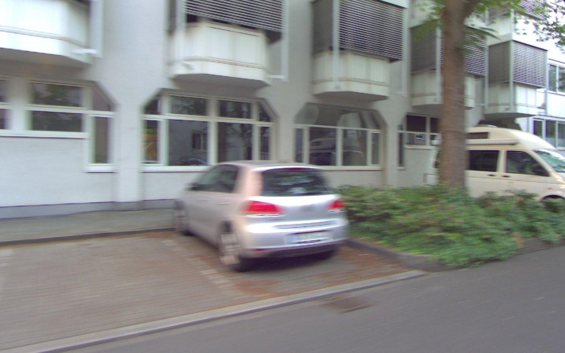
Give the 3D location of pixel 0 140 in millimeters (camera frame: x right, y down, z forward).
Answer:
(-6256, -776, 8486)

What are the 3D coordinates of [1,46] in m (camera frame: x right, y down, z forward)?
(-5.50, -2.44, 7.38)

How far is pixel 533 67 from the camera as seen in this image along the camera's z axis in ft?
57.6

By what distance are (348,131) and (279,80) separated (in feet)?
16.0

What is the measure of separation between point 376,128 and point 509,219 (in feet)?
26.4

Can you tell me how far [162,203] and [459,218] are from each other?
24.1 feet

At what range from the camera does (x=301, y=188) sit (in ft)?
17.3

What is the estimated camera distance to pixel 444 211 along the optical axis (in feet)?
20.0

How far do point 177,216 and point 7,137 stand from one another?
4.44m

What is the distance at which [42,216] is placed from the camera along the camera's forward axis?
8478 millimetres

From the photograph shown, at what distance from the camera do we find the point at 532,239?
7103 mm

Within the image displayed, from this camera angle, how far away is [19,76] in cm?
867

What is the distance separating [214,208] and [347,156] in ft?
35.4

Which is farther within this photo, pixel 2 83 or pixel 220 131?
pixel 220 131

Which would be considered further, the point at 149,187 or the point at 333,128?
the point at 333,128

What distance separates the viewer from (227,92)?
11091 mm

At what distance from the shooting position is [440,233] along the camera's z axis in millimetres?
6212

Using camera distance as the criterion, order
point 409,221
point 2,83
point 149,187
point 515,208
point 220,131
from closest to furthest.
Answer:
point 409,221, point 515,208, point 2,83, point 149,187, point 220,131

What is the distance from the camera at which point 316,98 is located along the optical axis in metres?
12.7

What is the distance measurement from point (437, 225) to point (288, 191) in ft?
8.91

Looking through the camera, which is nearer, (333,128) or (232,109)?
(232,109)

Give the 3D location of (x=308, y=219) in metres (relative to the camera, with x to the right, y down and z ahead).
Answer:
(0.35, 0.57, 5.33)

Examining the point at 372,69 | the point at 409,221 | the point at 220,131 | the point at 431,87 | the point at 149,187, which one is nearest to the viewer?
the point at 409,221
